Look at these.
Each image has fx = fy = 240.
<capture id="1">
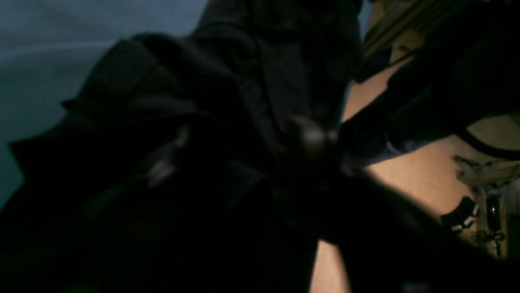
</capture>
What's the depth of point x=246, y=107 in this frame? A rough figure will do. 17 centimetres.
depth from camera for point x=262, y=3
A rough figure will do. 23 centimetres.
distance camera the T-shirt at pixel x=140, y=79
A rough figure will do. 14 centimetres.
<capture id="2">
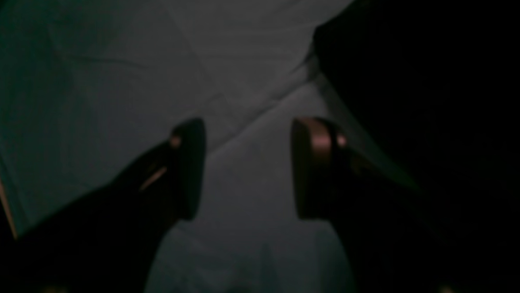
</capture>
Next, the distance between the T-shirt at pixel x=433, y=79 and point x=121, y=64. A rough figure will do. 28 centimetres.
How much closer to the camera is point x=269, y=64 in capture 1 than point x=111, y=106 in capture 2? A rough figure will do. 4 centimetres.
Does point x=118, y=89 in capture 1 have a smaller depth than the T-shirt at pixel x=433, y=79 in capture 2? Yes.
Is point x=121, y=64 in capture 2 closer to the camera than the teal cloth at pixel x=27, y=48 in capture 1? No.
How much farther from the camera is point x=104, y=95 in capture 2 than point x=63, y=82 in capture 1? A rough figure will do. 9 centimetres.
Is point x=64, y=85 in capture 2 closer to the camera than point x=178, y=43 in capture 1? No.
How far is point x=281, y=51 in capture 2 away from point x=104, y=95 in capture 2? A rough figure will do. 20 centimetres.
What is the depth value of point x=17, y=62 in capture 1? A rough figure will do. 16 centimetres.
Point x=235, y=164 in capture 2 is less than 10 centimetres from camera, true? No.
